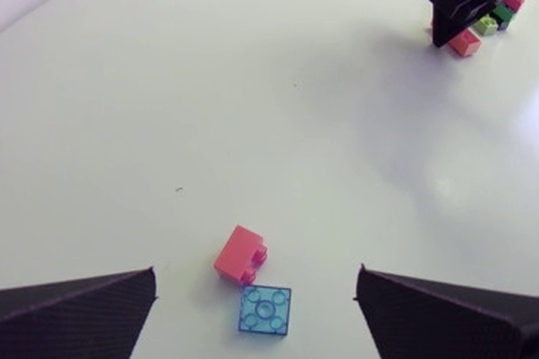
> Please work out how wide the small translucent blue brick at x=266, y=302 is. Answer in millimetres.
30
